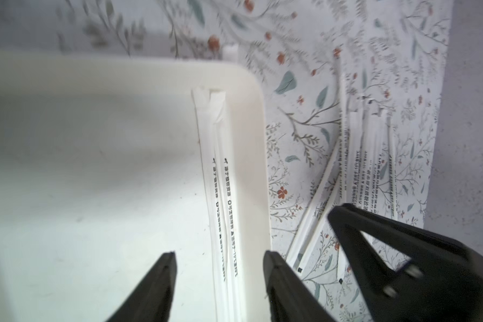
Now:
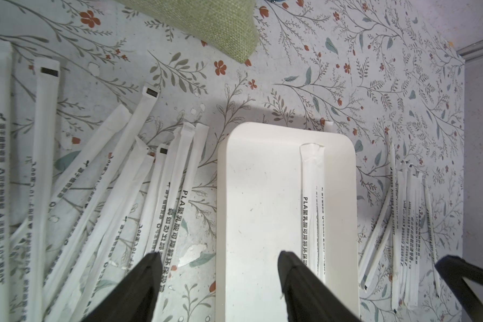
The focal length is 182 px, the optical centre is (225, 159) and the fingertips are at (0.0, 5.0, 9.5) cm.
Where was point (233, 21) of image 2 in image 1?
out of view
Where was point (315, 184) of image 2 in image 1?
[212, 154]
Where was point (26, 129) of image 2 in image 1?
out of view
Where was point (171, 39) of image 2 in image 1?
out of view
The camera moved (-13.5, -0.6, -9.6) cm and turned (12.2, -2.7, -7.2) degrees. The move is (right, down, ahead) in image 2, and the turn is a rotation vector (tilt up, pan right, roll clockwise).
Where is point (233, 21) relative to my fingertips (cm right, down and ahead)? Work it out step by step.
Match in image 1: out of view, so can't triangulate
Depth by eye ≈ 13.5 cm
Right of the camera ≈ 0.7 cm
Down from the camera ≈ -9.6 cm
Offset = (right, down, depth) − fingertips = (0.7, -9.6, 13.5) − (0.0, 5.0, 9.5) = (0.7, -14.6, 4.0) cm
Between the fingers? no
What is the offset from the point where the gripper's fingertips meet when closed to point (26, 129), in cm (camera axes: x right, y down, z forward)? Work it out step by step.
Match in image 1: out of view, so can't triangulate
Depth by eye ≈ 13.7 cm
Right of the camera ≈ -15.0 cm
Down from the camera ≈ -2.1 cm
Offset = (right, down, depth) − fingertips = (-15.0, -2.1, 13.7) − (0.0, 5.0, 9.5) = (-15.0, -7.1, 4.2) cm
Between the fingers? no
